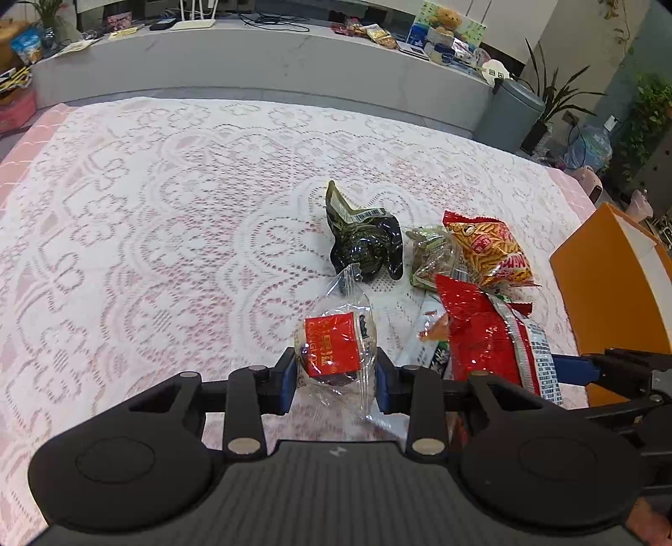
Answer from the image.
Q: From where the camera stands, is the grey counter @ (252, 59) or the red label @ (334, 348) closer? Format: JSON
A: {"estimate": "red label"}
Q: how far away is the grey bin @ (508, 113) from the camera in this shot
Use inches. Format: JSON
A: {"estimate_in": 46.8}
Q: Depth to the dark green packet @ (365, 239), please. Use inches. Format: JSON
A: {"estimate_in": 9.9}
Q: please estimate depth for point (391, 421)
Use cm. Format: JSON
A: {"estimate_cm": 19.3}
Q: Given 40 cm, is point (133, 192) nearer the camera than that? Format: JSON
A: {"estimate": true}
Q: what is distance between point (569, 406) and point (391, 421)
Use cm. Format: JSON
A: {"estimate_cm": 20.9}
